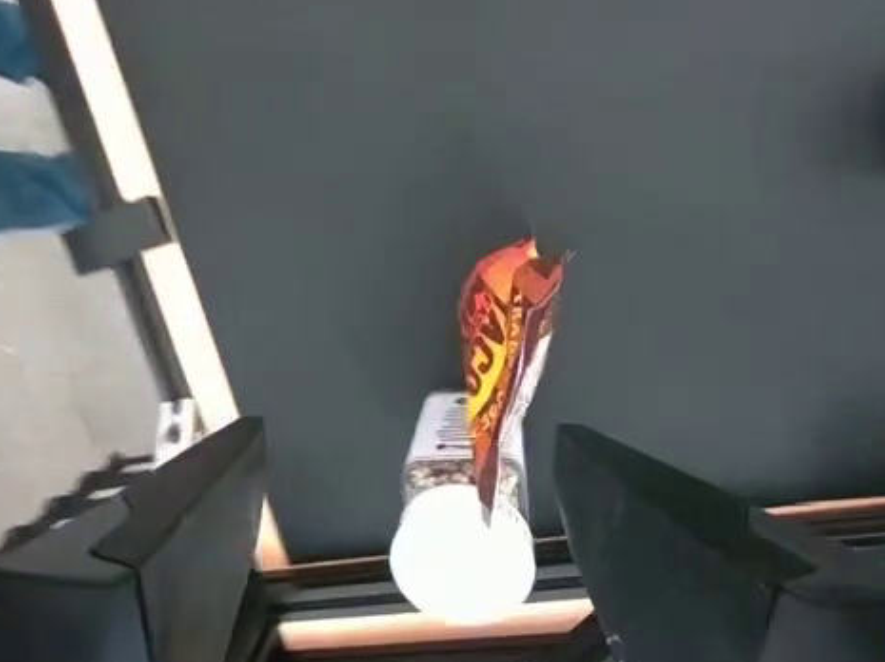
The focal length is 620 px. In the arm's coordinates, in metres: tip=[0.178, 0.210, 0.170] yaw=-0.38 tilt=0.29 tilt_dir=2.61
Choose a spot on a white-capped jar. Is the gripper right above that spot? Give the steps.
White-capped jar: pixel (467, 545)
Where the gripper would land: (480, 288)
Error right in the picture ≈ 0.005 m (as if seen from straight overhead; perspective puts the point's pixel left of the landing spot)
Error up in the picture ≈ -0.069 m
Picture right, in the arm's axes = (cos(yaw), sin(yaw)) = (cos(-0.38), sin(-0.38)) = (0.929, -0.371)
Picture up, in the arm's axes = (-sin(yaw), cos(yaw)) = (0.371, 0.929)
Move = error right × picture right + error up × picture up = 0.005 × (0.929, -0.371) + (-0.069) × (0.371, 0.929) = (-0.021, -0.066) m
Goal = tip + move = (0.178, 0.210) + (-0.021, -0.066) = (0.157, 0.144) m
Length of the move = √((-0.021)² + (-0.066)²) = 0.069 m
Lined up (within 0.02 m)? 0.069 ≥ 0.02, so no
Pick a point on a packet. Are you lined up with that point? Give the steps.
Packet: pixel (507, 362)
Where the gripper would land: (480, 288)
Error right in the picture ≈ 0.012 m
Error up in the picture ≈ -0.014 m
Picture right, in the arm's axes = (cos(yaw), sin(yaw)) = (cos(-0.38), sin(-0.38)) = (0.929, -0.371)
Picture up, in the arm's axes = (-sin(yaw), cos(yaw)) = (0.371, 0.929)
Move = error right × picture right + error up × picture up = 0.012 × (0.929, -0.371) + (-0.014) × (0.371, 0.929) = (0.006, -0.017) m
Goal = tip + move = (0.178, 0.210) + (0.006, -0.017) = (0.184, 0.193) m
Length of the move = √(0.006² + (-0.017)²) = 0.018 m
Lined up (within 0.02 m)? 0.018 < 0.02, so yes
